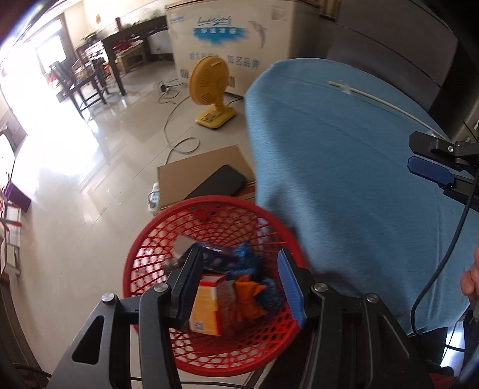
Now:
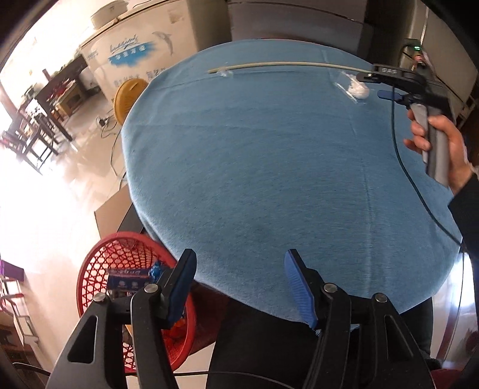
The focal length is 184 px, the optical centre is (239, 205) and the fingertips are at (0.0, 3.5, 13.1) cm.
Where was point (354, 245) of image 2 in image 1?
[427, 263]
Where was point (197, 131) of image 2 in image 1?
[339, 133]
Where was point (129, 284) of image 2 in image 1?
[210, 259]
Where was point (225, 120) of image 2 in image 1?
[359, 135]
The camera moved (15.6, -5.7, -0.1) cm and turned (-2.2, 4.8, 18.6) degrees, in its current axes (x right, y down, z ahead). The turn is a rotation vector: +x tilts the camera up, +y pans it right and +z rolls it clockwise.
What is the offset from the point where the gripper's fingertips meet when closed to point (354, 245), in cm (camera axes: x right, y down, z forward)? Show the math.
In image 1: (427, 263)
Lens distortion: too large to triangulate
Estimated depth ~ 17.3 cm
Right of the camera ~ 12.9 cm
Down from the camera ~ 4.5 cm
Offset = (right, down, depth) - fingertips = (12.9, 4.5, 17.3) - (0.0, 3.5, 13.1) = (12.9, 1.0, 4.2) cm
Between the fingers? no
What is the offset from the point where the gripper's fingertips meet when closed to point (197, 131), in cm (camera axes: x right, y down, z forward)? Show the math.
In image 1: (339, 133)
Lens distortion: too large to triangulate
Estimated depth ~ 25.2 cm
Right of the camera ~ -6.2 cm
Down from the camera ~ -11.1 cm
Offset = (right, down, depth) - fingertips = (-6.2, -11.1, 25.2) - (0.0, 3.5, 13.1) = (-6.2, -14.6, 12.1) cm
Between the fingers? no
